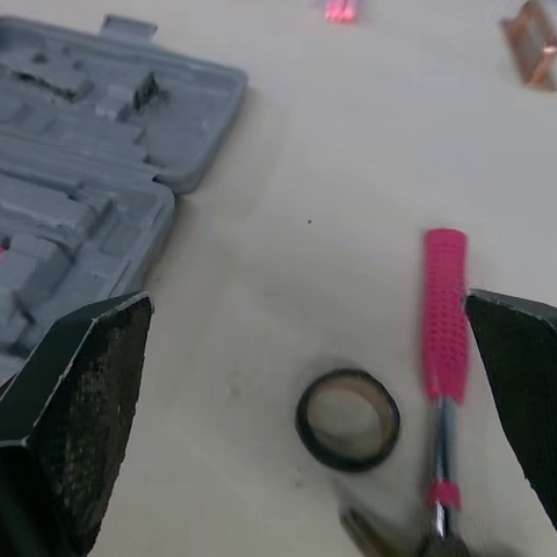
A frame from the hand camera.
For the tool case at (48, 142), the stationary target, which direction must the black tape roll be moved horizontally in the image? left
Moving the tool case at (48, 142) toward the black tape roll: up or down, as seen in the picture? down
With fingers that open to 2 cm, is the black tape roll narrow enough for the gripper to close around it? no
